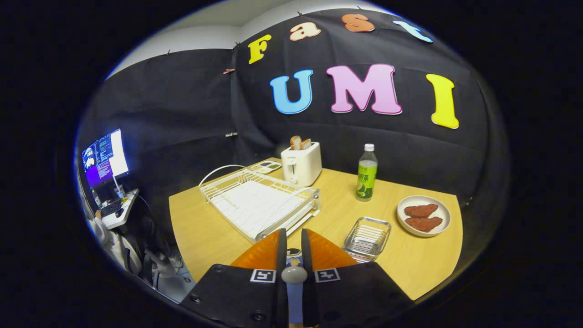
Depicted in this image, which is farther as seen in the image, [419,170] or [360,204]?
[419,170]

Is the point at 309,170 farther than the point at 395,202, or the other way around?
the point at 309,170

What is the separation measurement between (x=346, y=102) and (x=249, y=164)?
89.6cm

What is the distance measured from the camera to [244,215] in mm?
447

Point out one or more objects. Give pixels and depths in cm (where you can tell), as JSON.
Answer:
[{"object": "white plate", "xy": [426, 200]}, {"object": "lit monitor", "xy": [104, 157]}, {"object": "white wire dish rack", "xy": [259, 205]}, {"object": "green-labelled bottle", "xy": [367, 175], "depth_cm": 42.4}, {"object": "white toaster", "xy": [300, 166], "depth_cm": 55.8}, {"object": "wooden table", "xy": [205, 228], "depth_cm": 39.0}]

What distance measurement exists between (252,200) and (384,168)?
2.041 ft

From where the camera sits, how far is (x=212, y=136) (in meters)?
0.980

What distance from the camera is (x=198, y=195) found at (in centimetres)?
62.0

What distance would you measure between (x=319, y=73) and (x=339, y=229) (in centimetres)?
81.3

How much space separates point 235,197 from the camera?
55.8 cm

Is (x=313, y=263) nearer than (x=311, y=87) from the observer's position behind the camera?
Yes

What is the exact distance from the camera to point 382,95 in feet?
1.664

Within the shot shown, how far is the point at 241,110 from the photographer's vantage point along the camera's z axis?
104.1 cm

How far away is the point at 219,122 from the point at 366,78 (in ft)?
3.442

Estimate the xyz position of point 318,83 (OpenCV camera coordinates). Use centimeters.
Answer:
(11.8, -52.1, 65.2)

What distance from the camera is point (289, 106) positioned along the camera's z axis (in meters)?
0.803

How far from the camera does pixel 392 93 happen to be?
476mm

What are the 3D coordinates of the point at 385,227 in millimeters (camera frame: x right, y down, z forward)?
(244, 179, 325)
